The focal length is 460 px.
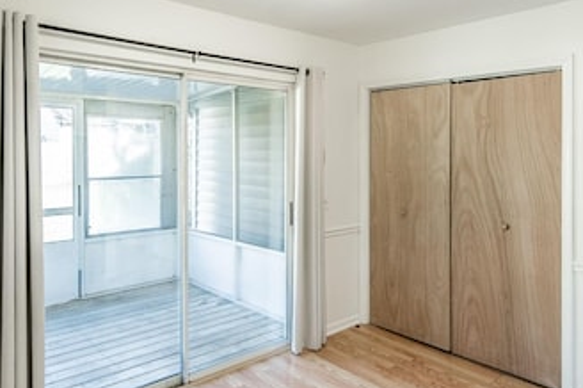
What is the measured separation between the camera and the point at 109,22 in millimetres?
2630

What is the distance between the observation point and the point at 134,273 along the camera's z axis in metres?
3.21

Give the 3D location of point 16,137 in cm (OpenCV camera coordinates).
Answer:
(-132, -28, 225)

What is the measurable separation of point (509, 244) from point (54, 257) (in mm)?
2969

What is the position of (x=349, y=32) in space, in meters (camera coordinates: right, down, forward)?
(0.47, -1.31, 3.64)

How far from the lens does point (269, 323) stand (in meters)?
4.03

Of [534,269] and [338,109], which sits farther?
[338,109]

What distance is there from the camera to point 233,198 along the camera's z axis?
3.95m

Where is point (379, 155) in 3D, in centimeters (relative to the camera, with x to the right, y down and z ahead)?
(78, -35, 403)

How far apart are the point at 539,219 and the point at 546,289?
450 mm

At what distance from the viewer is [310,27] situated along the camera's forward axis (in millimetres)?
3500

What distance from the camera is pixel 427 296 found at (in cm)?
376

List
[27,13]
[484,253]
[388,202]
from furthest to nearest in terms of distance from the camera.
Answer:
1. [388,202]
2. [484,253]
3. [27,13]

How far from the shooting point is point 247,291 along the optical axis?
4.13m

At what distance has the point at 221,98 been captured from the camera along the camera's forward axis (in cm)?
367

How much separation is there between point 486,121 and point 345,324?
210 centimetres

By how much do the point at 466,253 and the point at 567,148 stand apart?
1.04 meters

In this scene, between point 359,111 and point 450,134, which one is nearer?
point 450,134

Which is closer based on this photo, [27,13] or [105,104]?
[27,13]

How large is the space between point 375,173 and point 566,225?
157 cm

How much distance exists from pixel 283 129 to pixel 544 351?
2403mm

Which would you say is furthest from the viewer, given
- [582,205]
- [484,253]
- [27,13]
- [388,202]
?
[388,202]

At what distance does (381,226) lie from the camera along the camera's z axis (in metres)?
4.08
